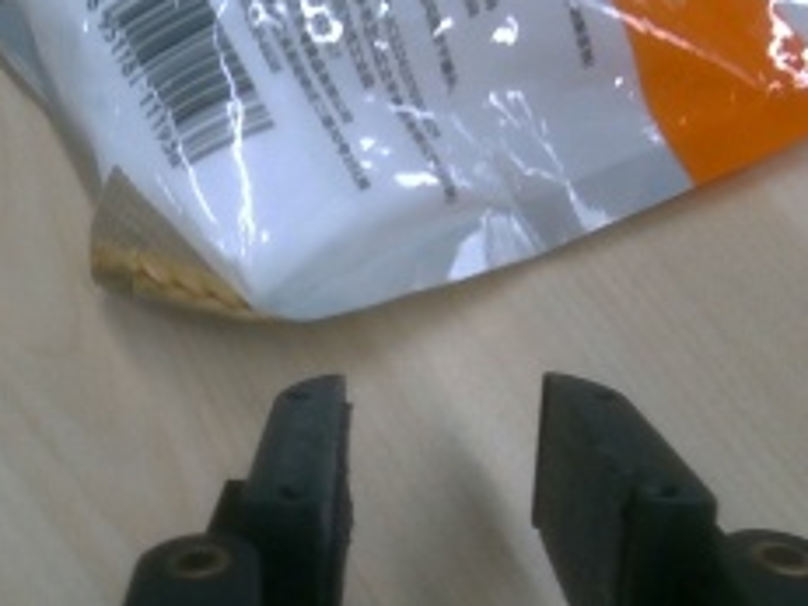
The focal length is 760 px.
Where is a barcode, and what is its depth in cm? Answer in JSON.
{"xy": [166, 33], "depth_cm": 12.3}
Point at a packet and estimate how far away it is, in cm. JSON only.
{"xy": [362, 131], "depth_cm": 12.6}
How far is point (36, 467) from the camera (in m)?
0.127
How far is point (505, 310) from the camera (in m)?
0.136
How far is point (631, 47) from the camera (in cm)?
13.8
